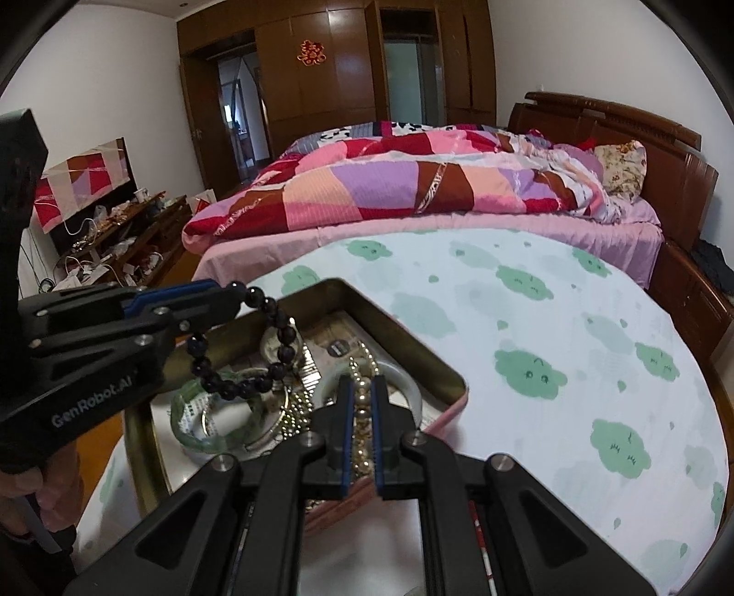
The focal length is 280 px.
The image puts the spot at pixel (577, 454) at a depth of 13.3 centimetres.
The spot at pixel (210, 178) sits 279.4 centimetres from the camera.
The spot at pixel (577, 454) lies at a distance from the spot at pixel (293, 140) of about 338.7 centimetres.
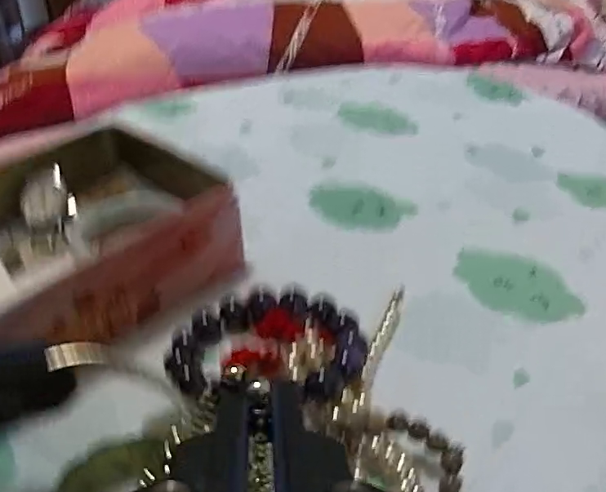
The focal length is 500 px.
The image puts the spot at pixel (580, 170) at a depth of 31.6 centimetres.
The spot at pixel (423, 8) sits 100.9 centimetres from the camera.
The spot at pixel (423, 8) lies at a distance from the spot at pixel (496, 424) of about 104.6 centimetres.
